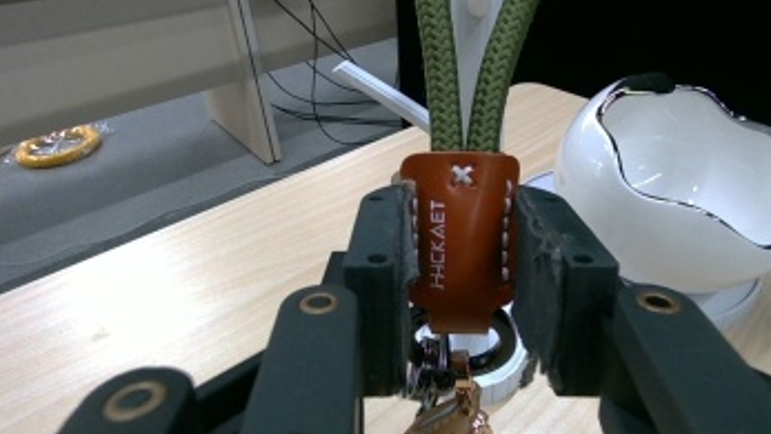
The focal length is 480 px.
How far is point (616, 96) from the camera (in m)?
0.27
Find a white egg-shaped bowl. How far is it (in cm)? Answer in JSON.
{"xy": [678, 174], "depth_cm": 31.5}
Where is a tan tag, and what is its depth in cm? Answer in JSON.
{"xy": [465, 181], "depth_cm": 9.6}
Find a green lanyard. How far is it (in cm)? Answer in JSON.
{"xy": [441, 96], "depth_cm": 10.4}
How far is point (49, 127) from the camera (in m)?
1.25
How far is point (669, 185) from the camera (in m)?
0.32
